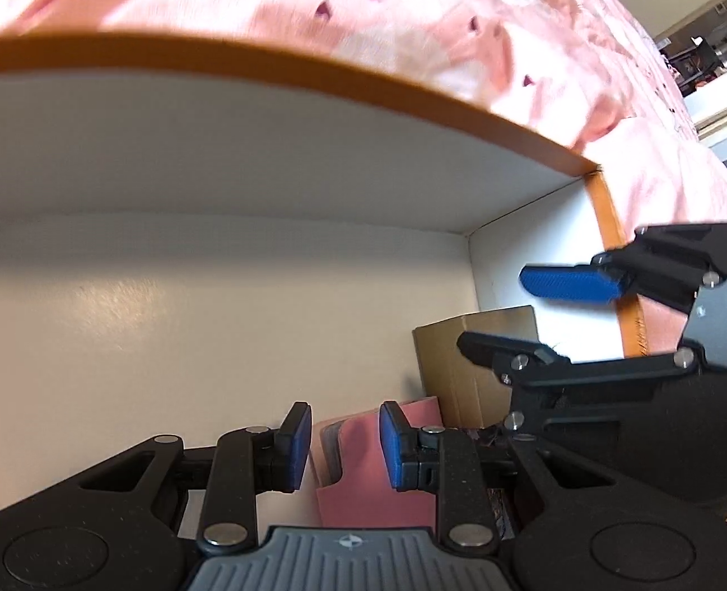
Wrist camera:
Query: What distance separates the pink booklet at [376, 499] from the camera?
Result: 7.2 inches
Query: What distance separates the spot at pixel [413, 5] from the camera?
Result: 9.3 inches
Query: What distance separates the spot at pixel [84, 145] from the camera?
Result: 4.4 inches
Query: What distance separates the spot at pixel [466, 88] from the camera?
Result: 10.7 inches
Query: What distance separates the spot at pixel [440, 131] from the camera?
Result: 6.0 inches
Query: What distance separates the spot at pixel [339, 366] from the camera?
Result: 8.4 inches
